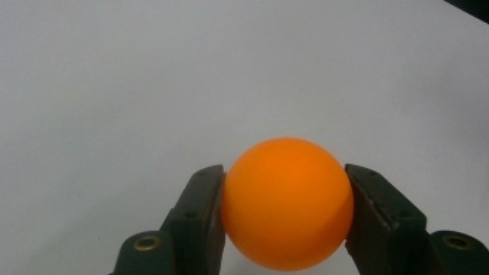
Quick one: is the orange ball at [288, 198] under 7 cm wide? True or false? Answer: true
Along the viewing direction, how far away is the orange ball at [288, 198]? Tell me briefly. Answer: Depth: 6.9 cm.
